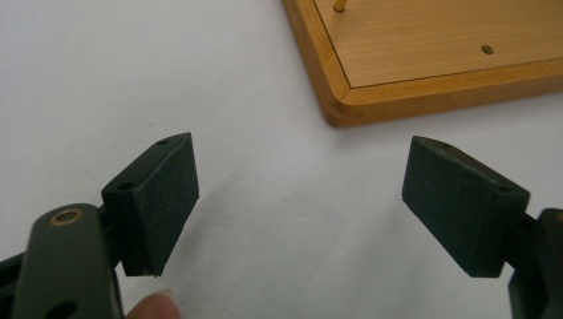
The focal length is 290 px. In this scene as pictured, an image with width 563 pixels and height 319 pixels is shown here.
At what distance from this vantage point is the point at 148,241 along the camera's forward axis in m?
0.07

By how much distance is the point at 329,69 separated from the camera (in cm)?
14.1

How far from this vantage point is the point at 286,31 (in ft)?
0.55

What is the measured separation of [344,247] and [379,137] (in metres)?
0.06

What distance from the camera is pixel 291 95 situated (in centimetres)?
14.8

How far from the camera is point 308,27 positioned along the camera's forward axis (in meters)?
0.15

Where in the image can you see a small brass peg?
[339, 4]

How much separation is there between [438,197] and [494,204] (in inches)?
0.76

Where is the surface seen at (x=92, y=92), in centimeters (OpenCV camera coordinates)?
(-9.1, -3.2, 13.8)

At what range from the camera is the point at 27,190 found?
0.12 m

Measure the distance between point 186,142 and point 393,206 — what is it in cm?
9.0

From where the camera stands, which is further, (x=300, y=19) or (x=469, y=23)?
(x=469, y=23)

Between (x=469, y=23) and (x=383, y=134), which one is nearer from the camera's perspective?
(x=383, y=134)

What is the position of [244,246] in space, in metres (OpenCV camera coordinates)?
(-0.014, 0.034, 0.114)

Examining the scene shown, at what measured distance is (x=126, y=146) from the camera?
0.418ft

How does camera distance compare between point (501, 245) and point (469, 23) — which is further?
point (469, 23)

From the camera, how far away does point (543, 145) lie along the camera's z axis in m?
0.15

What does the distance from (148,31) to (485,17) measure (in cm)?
20.4
